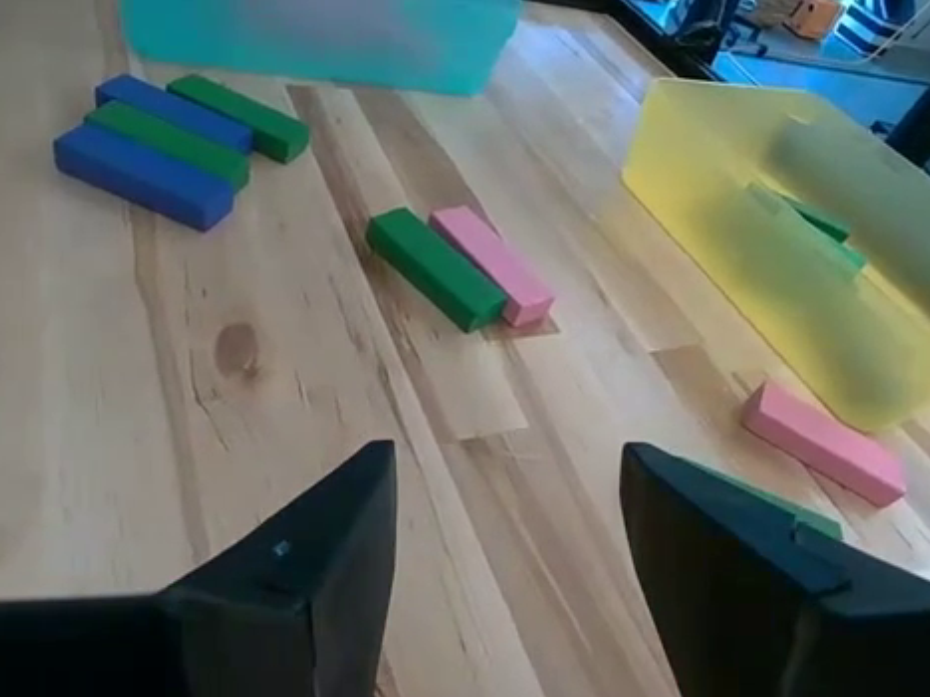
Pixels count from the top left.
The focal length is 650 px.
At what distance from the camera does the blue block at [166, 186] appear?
~11.4 inches

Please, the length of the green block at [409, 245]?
~3.1 inches

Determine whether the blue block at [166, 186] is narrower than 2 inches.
Yes

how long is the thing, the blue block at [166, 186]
~3.2 inches

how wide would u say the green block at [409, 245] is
~1.1 inches

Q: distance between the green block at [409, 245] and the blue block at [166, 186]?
~4.4 inches

